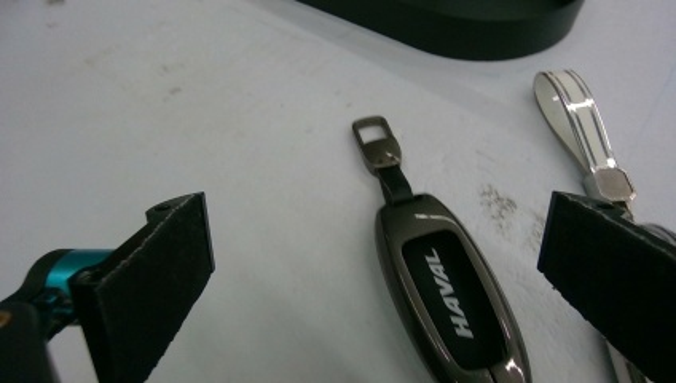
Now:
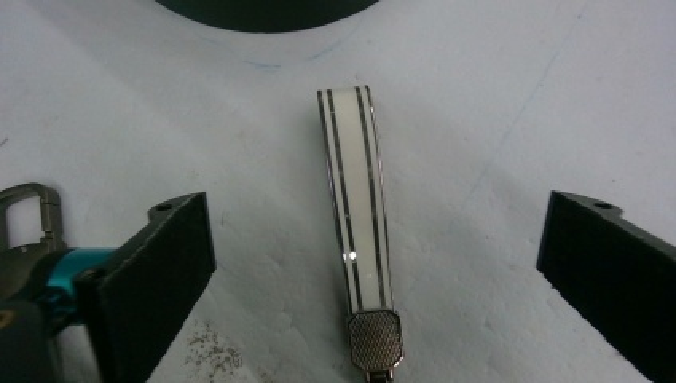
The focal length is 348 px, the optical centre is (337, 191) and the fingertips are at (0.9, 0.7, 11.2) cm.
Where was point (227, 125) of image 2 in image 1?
[476, 98]
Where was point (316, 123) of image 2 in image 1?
[532, 100]
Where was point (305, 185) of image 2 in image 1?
[534, 128]
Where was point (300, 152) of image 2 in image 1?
[526, 112]
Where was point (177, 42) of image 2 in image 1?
[437, 65]
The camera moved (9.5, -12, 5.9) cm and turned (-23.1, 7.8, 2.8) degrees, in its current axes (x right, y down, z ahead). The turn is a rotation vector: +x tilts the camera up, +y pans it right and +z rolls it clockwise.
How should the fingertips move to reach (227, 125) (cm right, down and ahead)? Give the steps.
Same point in image 1: (476, 98)
Lens distortion: small
With the camera's turn undone = (476, 98) rotated by (23.1, -7.8, -2.8) degrees = (438, -79)
Shift in x = 438 - 227 = 211 px
Pixels from centre = 438 - 337 = 101 px
Depth = (focal length * move right - pixels from centre * move ahead) / shift = (348 * 9.5 - 101 * 5.9) / 211 = (3306 - 595.9) / 211 = 2710.1 / 211 = 12.8 cm
Right of the camera = (x - centre x) * depth / focal length = (227 - 337) * 12.8 / 348 = -4.0 cm
Down from the camera = (y - centre y) * depth / focal length = (125 - 191) * 12.8 / 348 = -2.4 cm
Offset = (right, down, depth) - fingertips = (-4.0, -2.4, 12.8) - (0.9, 0.7, 11.2) = (-4.9, -3.1, 1.6) cm
Between the fingers? no
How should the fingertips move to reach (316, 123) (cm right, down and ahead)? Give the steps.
Same point in image 1: (532, 100)
Lens distortion: small
With the camera's turn undone = (532, 100) rotated by (23.1, -7.8, -2.8) degrees = (499, -75)
Shift in y = -75 - 123 = -198 px
Pixels from centre = -75 - 191 = -266 px
Depth = (focal length * move down - pixels from centre * move ahead) / shift = (348 * (-12) - (-266) * 5.9) / (-198) = (-4176 - (-1569.4)) / (-198) = -2606.6 / (-198) = 13.2 cm
Right of the camera = (x - centre x) * depth / focal length = (316 - 337) * 13.2 / 348 = -0.8 cm
Down from the camera = (y - centre y) * depth / focal length = (123 - 191) * 13.2 / 348 = -2.6 cm
Offset = (right, down, depth) - fingertips = (-0.8, -2.6, 13.2) - (0.9, 0.7, 11.2) = (-1.7, -3.3, 2.0) cm
Between the fingers? no
